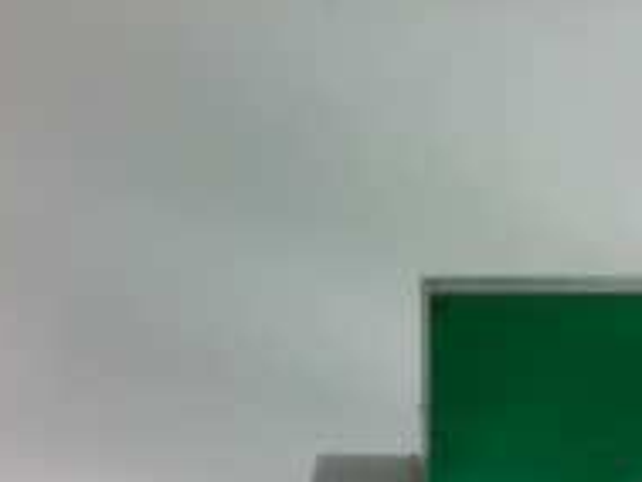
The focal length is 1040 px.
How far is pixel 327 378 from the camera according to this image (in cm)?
30.0

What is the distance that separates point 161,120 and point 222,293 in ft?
0.17

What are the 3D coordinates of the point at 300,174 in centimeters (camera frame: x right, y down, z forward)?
(-0.6, -1.9, 29.5)

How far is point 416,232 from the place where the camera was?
29.4 centimetres

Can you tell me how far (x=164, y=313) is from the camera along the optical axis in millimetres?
302

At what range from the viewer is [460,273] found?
0.29 meters

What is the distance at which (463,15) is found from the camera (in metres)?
0.29

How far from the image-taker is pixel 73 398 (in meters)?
0.31

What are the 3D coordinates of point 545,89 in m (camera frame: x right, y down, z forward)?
(0.063, -0.042, 0.288)

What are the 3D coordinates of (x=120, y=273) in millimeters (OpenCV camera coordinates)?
(-57, 9, 302)

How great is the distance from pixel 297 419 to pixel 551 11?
0.447 ft

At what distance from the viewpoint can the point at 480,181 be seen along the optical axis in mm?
292

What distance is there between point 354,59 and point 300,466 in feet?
0.39

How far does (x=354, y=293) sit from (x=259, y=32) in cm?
7.8

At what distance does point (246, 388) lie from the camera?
0.990ft

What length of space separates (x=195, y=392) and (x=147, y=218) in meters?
0.05

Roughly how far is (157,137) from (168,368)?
2.59 inches

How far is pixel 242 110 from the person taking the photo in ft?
0.97
